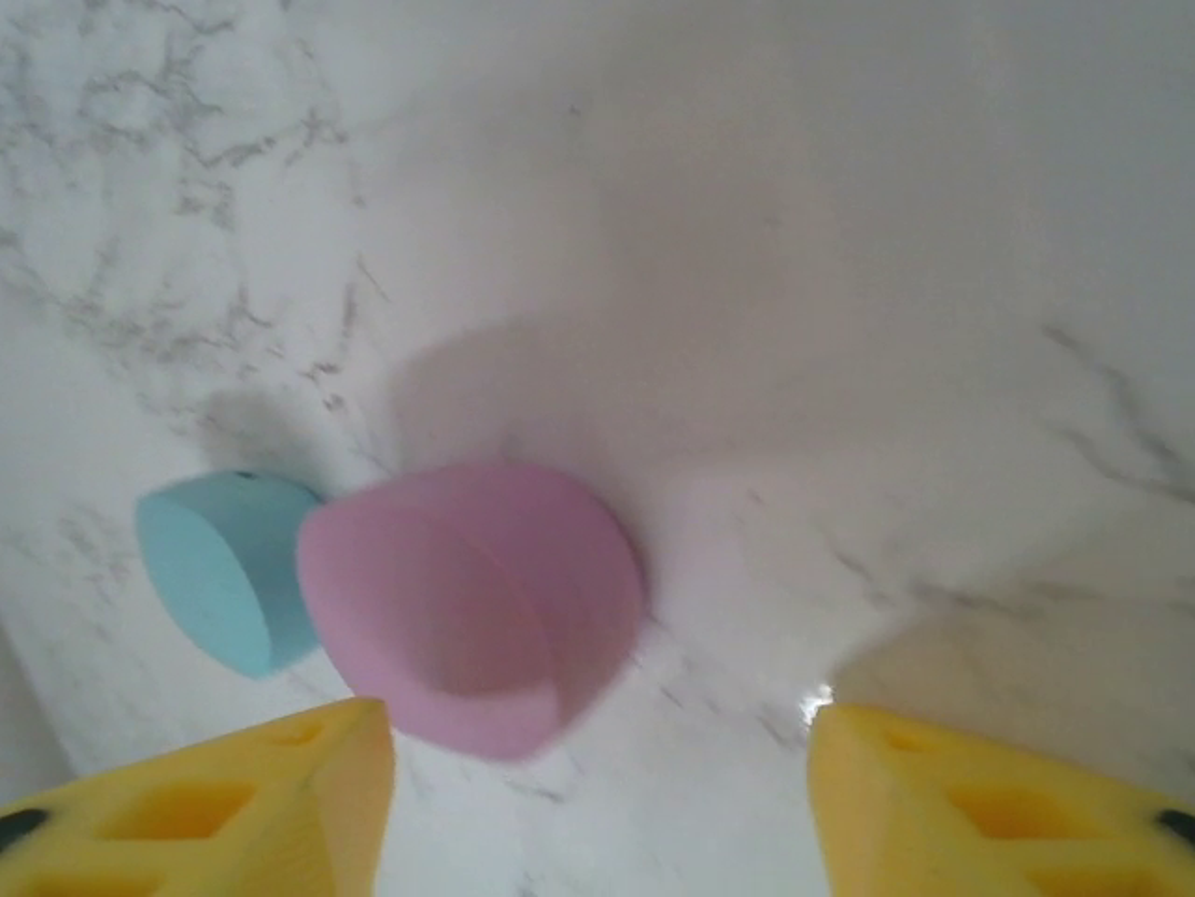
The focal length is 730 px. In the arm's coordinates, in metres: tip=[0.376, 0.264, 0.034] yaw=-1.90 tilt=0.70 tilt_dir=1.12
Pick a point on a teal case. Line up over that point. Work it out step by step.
Teal case: pixel (221, 567)
Where the gripper would land: (626, 710)
Error right in the picture ≈ -0.091 m
Error up in the picture ≈ -0.006 m, ignoring height (the point only appears above the landing spot because of the viewpoint)
Picture right, in the arm's axes = (cos(yaw), sin(yaw)) = (cos(-1.90), sin(-1.90)) = (-0.323, -0.946)
Picture up, in the arm's axes = (-sin(yaw), cos(yaw)) = (0.946, -0.323)
Move = error right × picture right + error up × picture up = -0.091 × (-0.323, -0.946) + (-0.006) × (0.946, -0.323) = (0.024, 0.088) m
Goal = tip + move = (0.376, 0.264) + (0.024, 0.088) = (0.400, 0.352) m
Length of the move = √(0.024² + 0.088²) = 0.091 m
Lined up before the move (within 0.02 m)? 0.091 ≥ 0.02, so no
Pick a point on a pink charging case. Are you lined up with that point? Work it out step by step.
Pink charging case: pixel (477, 598)
Where the gripper would land: (626, 710)
Error right in the picture ≈ -0.012 m
Error up in the picture ≈ 0.018 m
Picture right, in the arm's axes = (cos(yaw), sin(yaw)) = (cos(-1.90), sin(-1.90)) = (-0.323, -0.946)
Picture up, in the arm's axes = (-sin(yaw), cos(yaw)) = (0.946, -0.323)
Move = error right × picture right + error up × picture up = -0.012 × (-0.323, -0.946) + 0.018 × (0.946, -0.323) = (0.021, 0.006) m
Goal = tip + move = (0.376, 0.264) + (0.021, 0.006) = (0.397, 0.270) m
Length of the move = √(0.021² + 0.006²) = 0.022 m
Lined up (within 0.02 m)? 0.022 ≥ 0.02, so no
